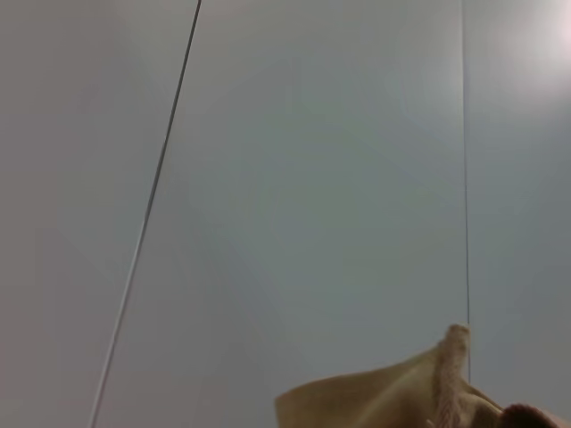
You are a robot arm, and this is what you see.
Hey, which is nearer the camera, pixel (116, 343) or pixel (515, 176)? Reply in plain English. -> I'd say pixel (116, 343).
Determine whether pixel (244, 374) is positioned at a distance of less than 37 inches from the camera. -> yes
how much further is pixel (380, 69) than pixel (117, 111) from the cam
Reply in plain English. -> Something like 6.3 inches.
Depth reading at pixel (517, 362)? Reply in plain English. -> Estimated at 24.4 inches.
